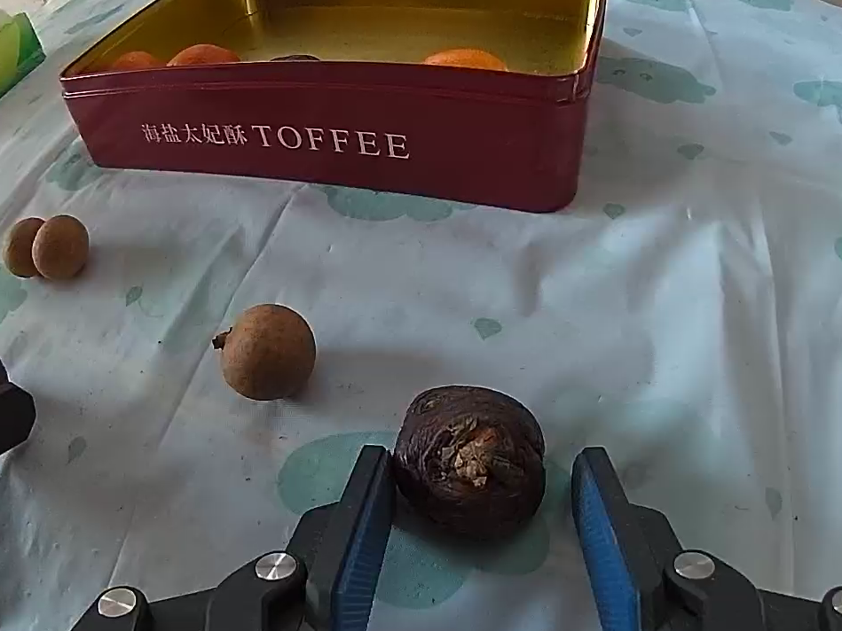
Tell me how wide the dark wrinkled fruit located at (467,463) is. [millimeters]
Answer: 32mm.
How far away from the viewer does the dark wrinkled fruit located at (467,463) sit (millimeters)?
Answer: 109mm.
